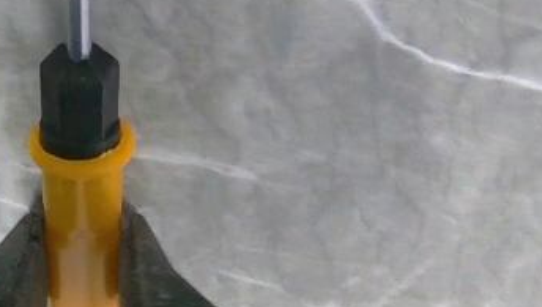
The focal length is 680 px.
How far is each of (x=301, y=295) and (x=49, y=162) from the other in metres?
0.080

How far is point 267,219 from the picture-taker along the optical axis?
155 millimetres

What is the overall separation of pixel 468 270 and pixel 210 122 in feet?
0.260

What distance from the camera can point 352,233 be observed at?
16.2 centimetres

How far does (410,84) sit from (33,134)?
2.83 inches

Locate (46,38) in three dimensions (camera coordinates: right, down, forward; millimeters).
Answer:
(-40, -21, 116)

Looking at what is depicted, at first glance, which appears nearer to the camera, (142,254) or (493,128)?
(142,254)

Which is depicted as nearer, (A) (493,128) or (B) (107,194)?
(B) (107,194)

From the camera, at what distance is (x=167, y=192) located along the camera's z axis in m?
0.144

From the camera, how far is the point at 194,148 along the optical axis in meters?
0.138

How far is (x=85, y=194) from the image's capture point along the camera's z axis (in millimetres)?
119

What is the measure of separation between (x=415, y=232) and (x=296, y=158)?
0.124ft

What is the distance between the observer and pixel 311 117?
0.455ft

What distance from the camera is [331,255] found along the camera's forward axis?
0.166m

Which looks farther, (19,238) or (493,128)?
(493,128)

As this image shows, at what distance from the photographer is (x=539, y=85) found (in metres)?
0.145

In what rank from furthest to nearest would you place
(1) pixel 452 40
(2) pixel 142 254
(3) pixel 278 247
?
1. (3) pixel 278 247
2. (1) pixel 452 40
3. (2) pixel 142 254

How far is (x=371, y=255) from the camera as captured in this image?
16.8 cm

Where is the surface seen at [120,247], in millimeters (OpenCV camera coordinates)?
(-29, 18, 127)

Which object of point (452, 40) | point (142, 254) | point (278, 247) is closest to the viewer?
point (142, 254)

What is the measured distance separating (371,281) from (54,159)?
0.089 meters

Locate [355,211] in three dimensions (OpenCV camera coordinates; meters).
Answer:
(0.018, 0.013, 0.158)
